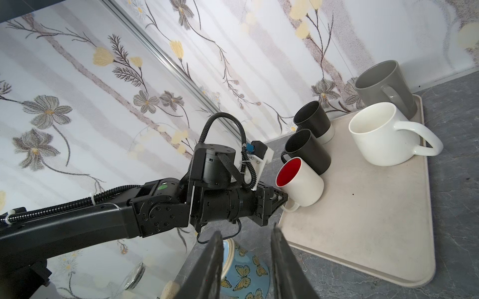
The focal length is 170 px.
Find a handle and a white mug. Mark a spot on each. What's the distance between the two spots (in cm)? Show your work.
Handle: pixel (418, 128), depth ≈ 26.0 cm
White mug: pixel (385, 135), depth ≈ 29.4 cm
Difference across the image ≈ 2.5 cm
Depth difference = 29.4 - 26.0 = 3.4 cm
Total distance = √(difference across the image² + depth difference²) = √(2.5² + 3.4²) = 4.2 cm
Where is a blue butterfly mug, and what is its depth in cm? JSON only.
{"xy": [245, 273], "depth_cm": 32.5}
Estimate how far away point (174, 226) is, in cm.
26.1
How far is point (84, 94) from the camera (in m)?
0.62
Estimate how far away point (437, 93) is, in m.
0.36
